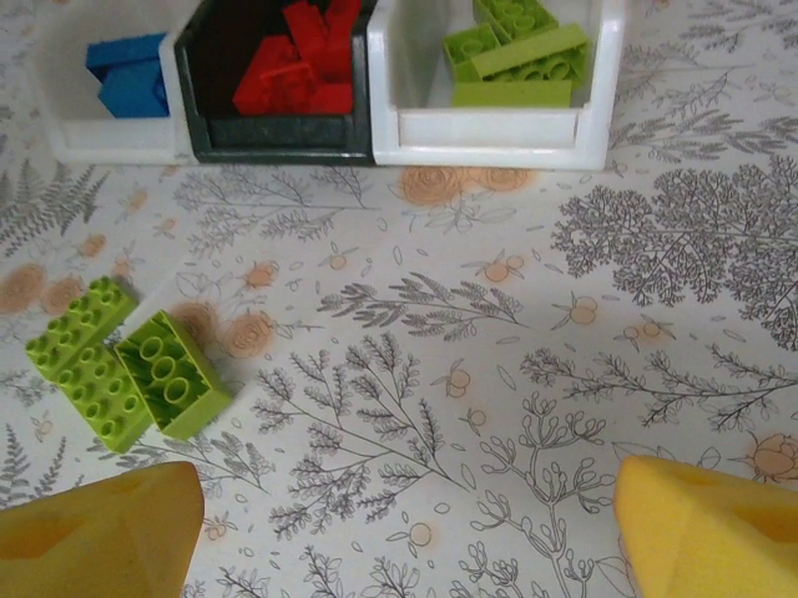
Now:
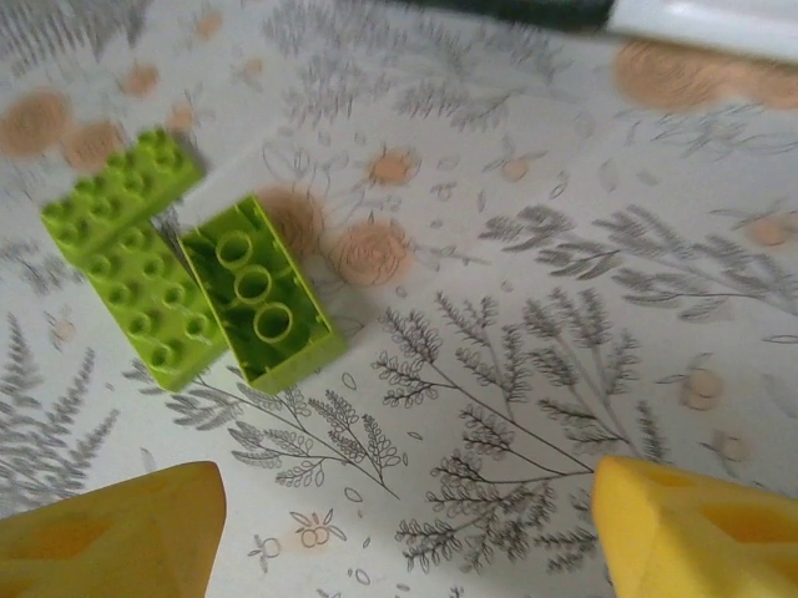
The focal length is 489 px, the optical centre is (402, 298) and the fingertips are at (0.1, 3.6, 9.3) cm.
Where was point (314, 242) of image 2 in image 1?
[212, 334]
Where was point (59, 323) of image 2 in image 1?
[41, 423]
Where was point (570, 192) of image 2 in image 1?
[373, 270]
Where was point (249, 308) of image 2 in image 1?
[162, 384]
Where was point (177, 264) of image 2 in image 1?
[118, 366]
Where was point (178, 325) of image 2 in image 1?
[119, 406]
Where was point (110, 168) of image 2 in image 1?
[71, 309]
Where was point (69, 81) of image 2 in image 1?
[44, 255]
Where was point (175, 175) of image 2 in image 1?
[115, 306]
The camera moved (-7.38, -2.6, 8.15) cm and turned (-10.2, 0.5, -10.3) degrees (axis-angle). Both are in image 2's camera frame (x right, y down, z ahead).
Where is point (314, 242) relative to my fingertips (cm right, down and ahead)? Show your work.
Match in image 1: (212, 334)
Lens distortion: small
Without the rotation = (212, 334) rotated by (10.2, -0.5, 10.3) degrees = (210, 212)
Shift in x = 210 - 314 = -104 px
Pixels from centre = 210 - 402 = -192 px
Depth = (focal length × move right - pixels from centre × move ahead) / shift = (489 × (-7.38) - (-192) × 8.15) / (-104) = (-3608.82 - (-1564.8)) / (-104) = -2044.02 / (-104) = 19.7 cm
Right of the camera = (x - centre x) × depth / focal length = (314 - 402) × 19.7 / 489 = -3.5 cm
Down from the camera = (y - centre y) × depth / focal length = (242 - 298) × 19.7 / 489 = -2.3 cm
From the fingertips = (right, down, depth) - fingertips = (-3.5, -2.3, 19.7) - (0.1, 3.6, 9.3) = (-3.6, -5.9, 10.4) cm
Between the fingers? no
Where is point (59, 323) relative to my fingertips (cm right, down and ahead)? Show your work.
Match in image 1: (41, 423)
Lens distortion: small
Without the rotation = (41, 423) rotated by (10.2, -0.5, 10.3) degrees = (32, 269)
Shift in y = 269 - 323 = -54 px
Pixels from centre = 269 - 298 = -29 px
Depth = (focal length × move down - pixels from centre × move ahead) / shift = (489 × (-2.6) - (-29) × 8.15) / (-54) = (-1271.4 - (-236.35)) / (-54) = -1035.05 / (-54) = 19.2 cm
Right of the camera ≈ -13.7 cm
Down from the camera ≈ 1.0 cm
From the fingertips = (right, down, depth) - fingertips = (-13.7, 1.0, 19.2) - (0.1, 3.6, 9.3) = (-13.8, -2.6, 9.9) cm
Between the fingers? no
